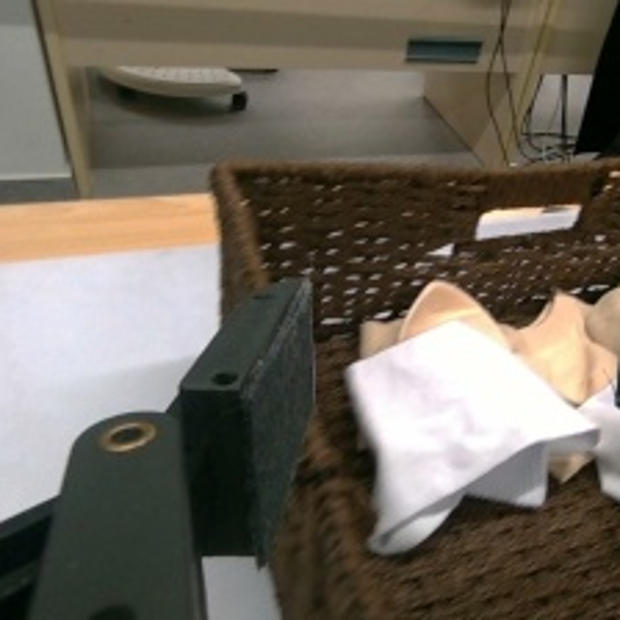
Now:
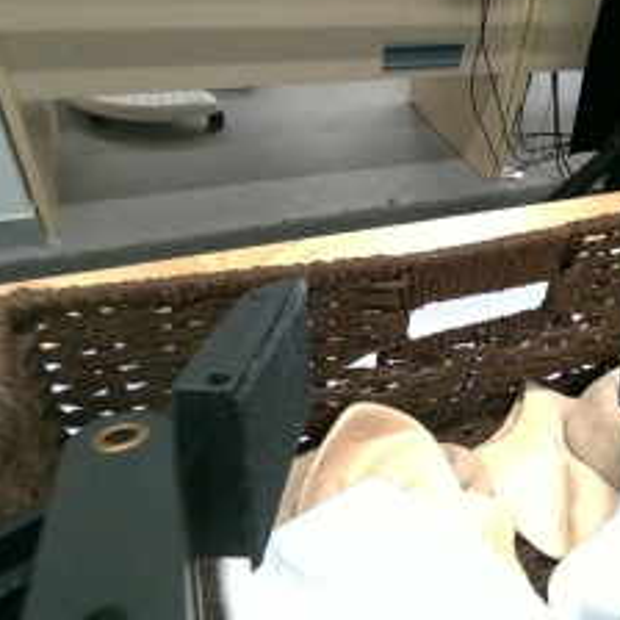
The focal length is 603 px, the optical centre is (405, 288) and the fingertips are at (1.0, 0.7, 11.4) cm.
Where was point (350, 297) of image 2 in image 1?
[442, 195]
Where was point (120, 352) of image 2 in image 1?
[285, 215]
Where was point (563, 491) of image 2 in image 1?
[584, 363]
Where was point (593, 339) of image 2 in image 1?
[610, 258]
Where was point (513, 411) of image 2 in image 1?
[546, 308]
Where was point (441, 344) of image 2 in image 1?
[498, 246]
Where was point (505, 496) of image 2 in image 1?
[541, 362]
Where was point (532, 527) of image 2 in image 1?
[561, 383]
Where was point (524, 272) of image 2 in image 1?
[565, 194]
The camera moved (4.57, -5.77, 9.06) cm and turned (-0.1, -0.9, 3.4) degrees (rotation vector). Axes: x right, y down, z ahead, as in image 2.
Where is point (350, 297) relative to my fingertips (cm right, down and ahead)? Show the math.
In image 1: (442, 195)
Lens distortion: small
With the camera's turn undone = (442, 195) rotated by (0.1, 0.9, -3.4) degrees = (446, 192)
Disparity in y = 192 − 297 = -105 px
Pixels from centre = 192 − 288 = -96 px
Depth = (focal length × move down − pixels from centre × move ahead) ÷ disparity = (603 × (-5.77) − (-96) × 9.06) ÷ (-105) = (-3479.31 − (-869.76)) ÷ (-105) = -2609.55 ÷ (-105) = 24.9 cm
Right of the camera = (x − centre x) × depth ÷ focal length = (350 − 405) × 24.9 ÷ 603 = -2.3 cm
Down from the camera = (y − centre y) × depth ÷ focal length = (297 − 288) × 24.9 ÷ 603 = 0.4 cm
Offset = (right, down, depth) − fingertips = (-2.3, 0.4, 24.9) − (1.0, 0.7, 11.4) = (-3.3, -0.3, 13.5) cm
Would closing now pinch that exact spot? no
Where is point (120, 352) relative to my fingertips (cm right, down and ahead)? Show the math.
In image 1: (285, 215)
Lens distortion: small
With the camera's turn undone = (285, 215) rotated by (0.1, 0.9, -3.4) degrees = (291, 221)
Disparity in x = 291 − 120 = 171 px
Pixels from centre = 291 − 405 = -114 px
Depth = (focal length × move right − pixels from centre × move ahead) ÷ disparity = (603 × 4.57 − (-114) × 9.06) ÷ 171 = (2755.71 − (-1032.84)) ÷ 171 = 3788.55 ÷ 171 = 22.2 cm
Right of the camera = (x − centre x) × depth ÷ focal length = (120 − 405) × 22.2 ÷ 603 = -10.5 cm
Down from the camera = (y − centre y) × depth ÷ focal length = (352 − 288) × 22.2 ÷ 603 = 2.4 cm
Offset = (right, down, depth) − fingertips = (-10.5, 2.4, 22.2) − (1.0, 0.7, 11.4) = (-11.5, 1.7, 10.8) cm
Would closing now pinch that exact spot? no
